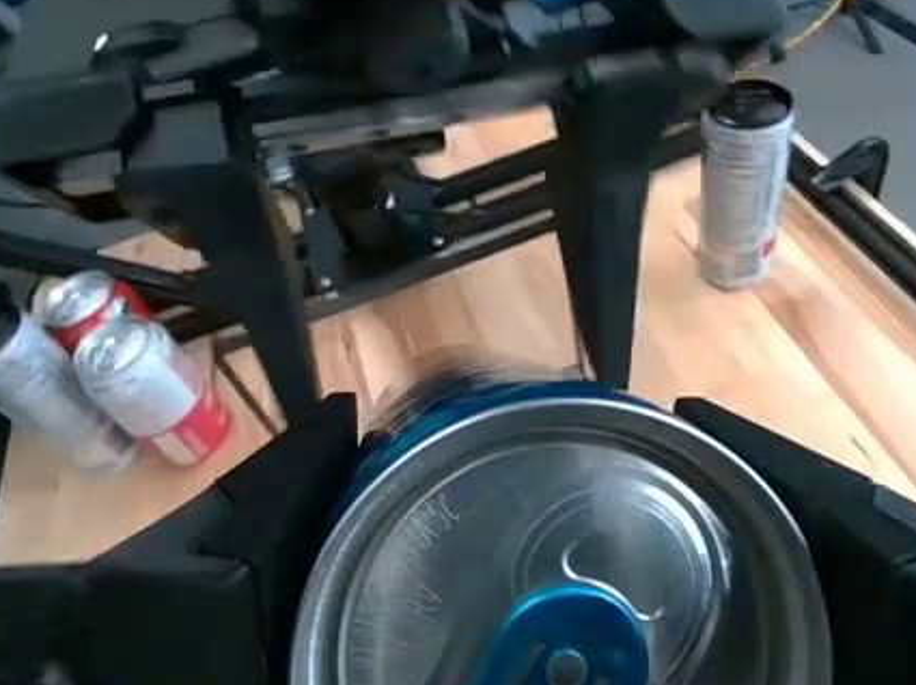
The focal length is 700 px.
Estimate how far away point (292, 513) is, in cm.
6.9
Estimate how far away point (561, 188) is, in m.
0.190
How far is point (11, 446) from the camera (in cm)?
60.0
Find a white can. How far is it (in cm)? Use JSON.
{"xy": [11, 367], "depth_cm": 45.5}
